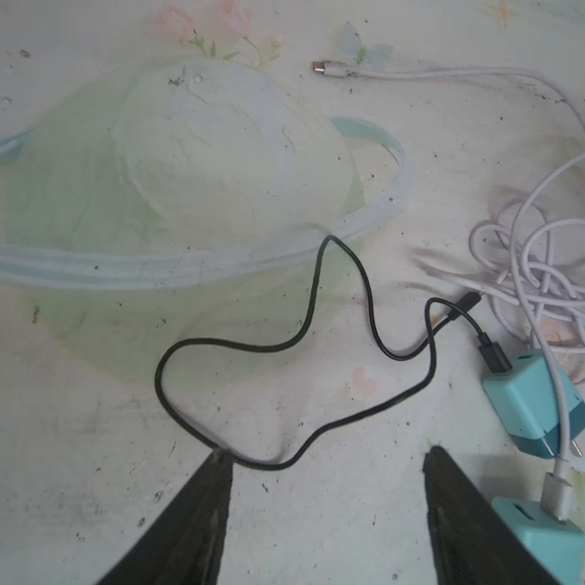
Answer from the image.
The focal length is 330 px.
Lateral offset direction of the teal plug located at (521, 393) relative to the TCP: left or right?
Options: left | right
right
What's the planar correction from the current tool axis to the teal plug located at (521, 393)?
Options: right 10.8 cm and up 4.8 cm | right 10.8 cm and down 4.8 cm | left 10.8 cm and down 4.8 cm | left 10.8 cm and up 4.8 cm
right 10.8 cm and down 4.8 cm
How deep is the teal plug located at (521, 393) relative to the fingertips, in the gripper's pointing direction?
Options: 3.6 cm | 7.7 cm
7.7 cm
